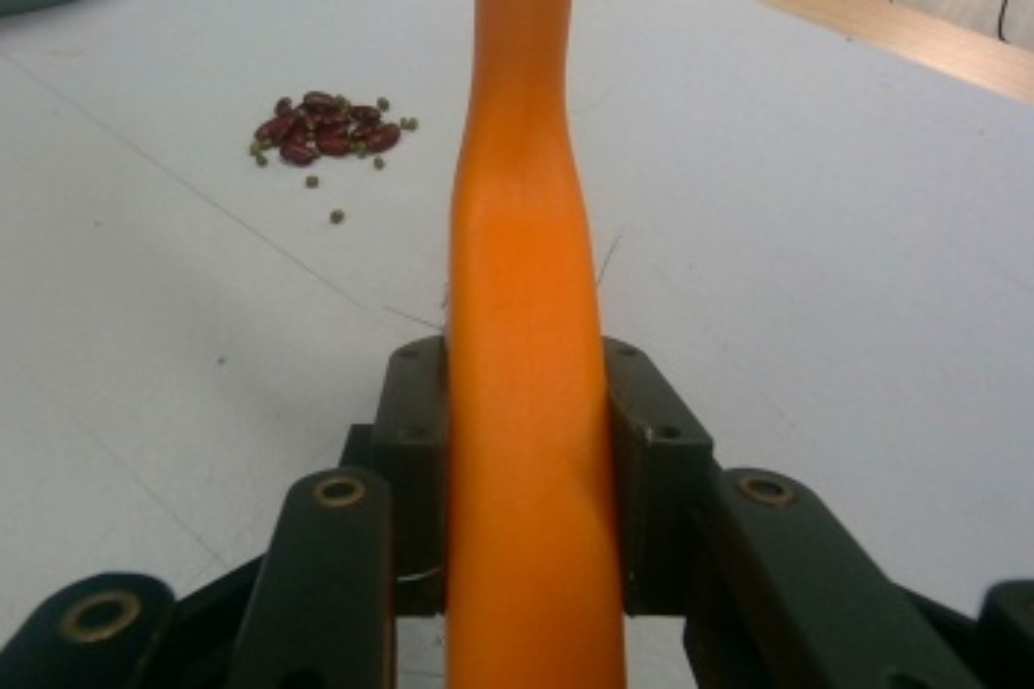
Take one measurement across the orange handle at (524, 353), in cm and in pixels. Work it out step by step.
Actual size ~ 2.2 cm
Opposite edges: (449, 353), (599, 353)
Size in pixels = 599 - 449 = 150 px
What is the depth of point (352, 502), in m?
0.070
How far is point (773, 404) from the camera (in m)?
0.218
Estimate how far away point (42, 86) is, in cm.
29.2
